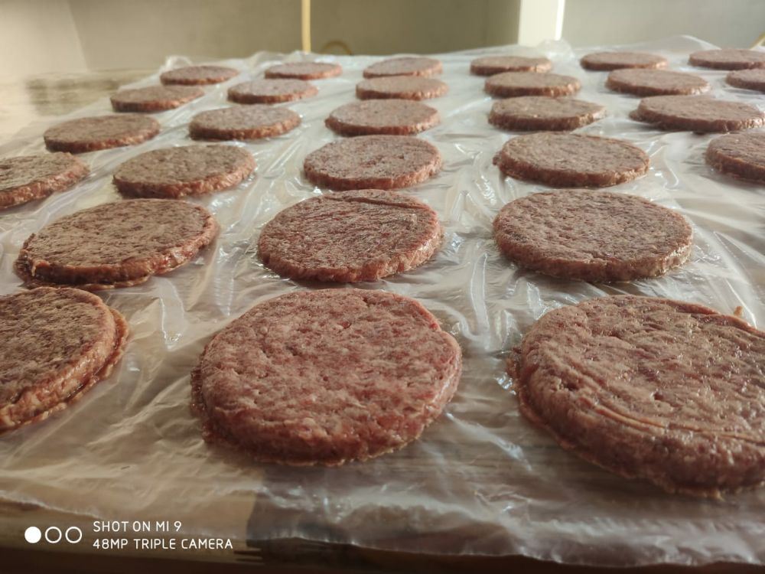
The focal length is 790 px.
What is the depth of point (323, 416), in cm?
28.2
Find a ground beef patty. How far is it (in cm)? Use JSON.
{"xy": [324, 376], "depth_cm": 30.1}
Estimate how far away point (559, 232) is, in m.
0.397
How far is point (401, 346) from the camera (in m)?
0.315
